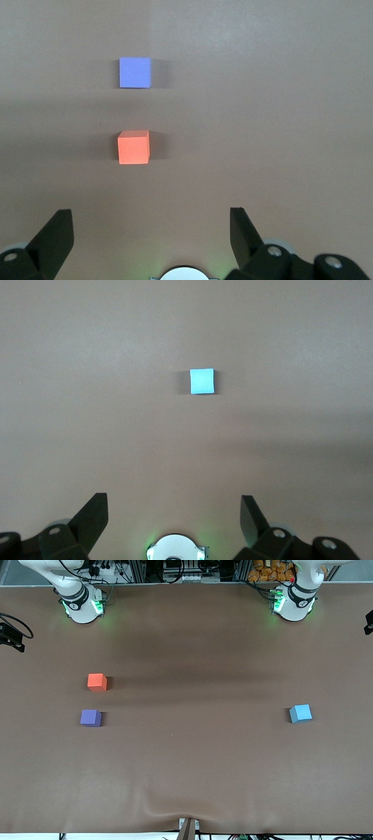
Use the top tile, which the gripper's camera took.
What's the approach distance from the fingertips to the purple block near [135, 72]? 15.2 in in the pointing direction.
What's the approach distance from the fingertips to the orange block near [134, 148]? 15.9 in in the pointing direction.
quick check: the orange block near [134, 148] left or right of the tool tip Left for the orange block near [134, 148].
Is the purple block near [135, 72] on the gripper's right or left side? I'd say left.
